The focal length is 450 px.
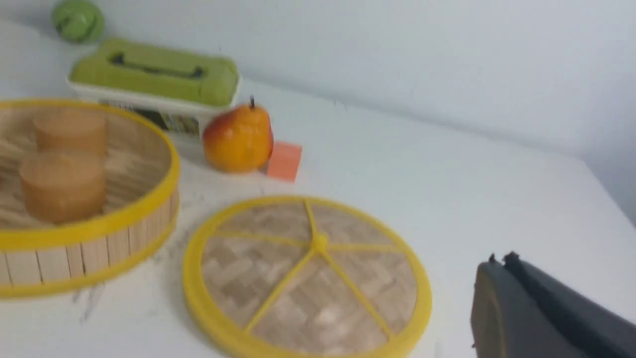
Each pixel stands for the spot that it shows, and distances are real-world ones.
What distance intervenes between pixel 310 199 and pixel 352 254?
0.11 m

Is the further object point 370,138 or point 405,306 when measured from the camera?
point 370,138

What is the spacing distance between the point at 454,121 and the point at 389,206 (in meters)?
0.31

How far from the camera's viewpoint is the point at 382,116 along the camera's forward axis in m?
0.77

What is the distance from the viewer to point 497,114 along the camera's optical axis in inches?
30.35

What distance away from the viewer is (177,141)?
1.899 ft

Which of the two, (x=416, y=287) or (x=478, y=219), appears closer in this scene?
(x=416, y=287)

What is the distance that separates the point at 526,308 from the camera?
0.292 feet

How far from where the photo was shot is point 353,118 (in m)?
0.74

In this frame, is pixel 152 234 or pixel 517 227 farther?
pixel 517 227

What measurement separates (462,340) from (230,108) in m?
0.36

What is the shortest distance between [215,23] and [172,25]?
0.07 metres

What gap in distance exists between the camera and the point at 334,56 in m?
0.75

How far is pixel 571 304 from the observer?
0.09 meters

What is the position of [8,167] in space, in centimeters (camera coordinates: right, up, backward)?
(-28.8, 1.4, -42.1)

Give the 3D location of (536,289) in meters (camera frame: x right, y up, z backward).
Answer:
(0.047, -0.023, -0.098)

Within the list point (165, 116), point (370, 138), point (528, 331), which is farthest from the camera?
point (370, 138)

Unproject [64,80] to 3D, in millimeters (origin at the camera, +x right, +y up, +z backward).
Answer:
(-359, 145, -641)

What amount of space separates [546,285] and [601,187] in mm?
718

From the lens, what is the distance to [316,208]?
0.48 metres

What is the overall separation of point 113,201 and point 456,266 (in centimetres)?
34.7

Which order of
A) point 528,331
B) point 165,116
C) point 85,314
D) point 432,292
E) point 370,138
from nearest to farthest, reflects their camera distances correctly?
1. point 528,331
2. point 85,314
3. point 432,292
4. point 165,116
5. point 370,138

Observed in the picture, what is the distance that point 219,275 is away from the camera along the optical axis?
0.37 metres
